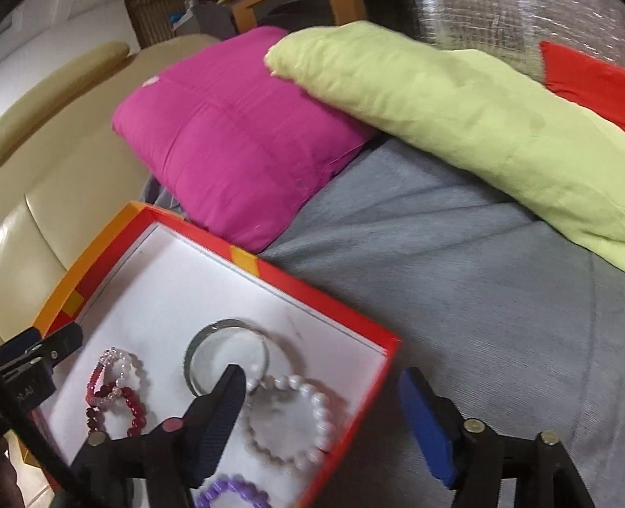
Q1. For pixel x=443, y=226 and the grey blanket located at x=475, y=266, which is farther from the camera? Use a full sentence.
A1. When pixel x=443, y=226 and the grey blanket located at x=475, y=266 are compared by camera distance, the farther is pixel x=443, y=226.

Q2. Looking at this photo, would you say pixel x=239, y=233 is nearer to the camera than the lime-green cushion located at x=475, y=111? Write 1 for yes and 0 for no.
A2. 0

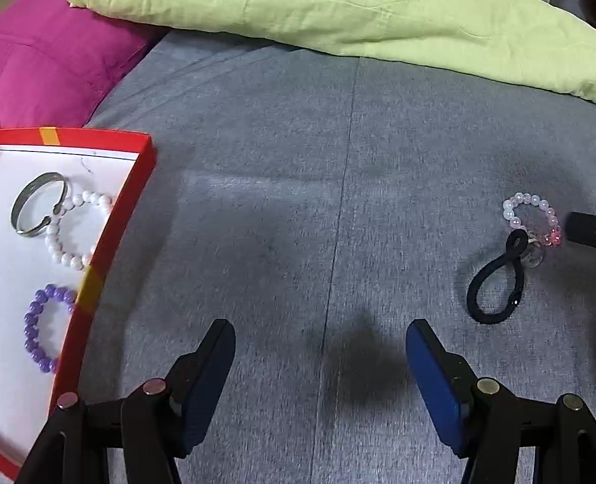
Q3. For the red box located at x=115, y=225 and the folded light-green blanket located at x=344, y=11, which is farther from the camera? Use a full sentence.
A3. When the red box located at x=115, y=225 and the folded light-green blanket located at x=344, y=11 are compared by camera distance, the farther is the folded light-green blanket.

Q4. Looking at this photo, would you say pixel x=255, y=138 is nearer to the camera than pixel x=79, y=121? Write 1 for yes and 0 for no.
A4. 1

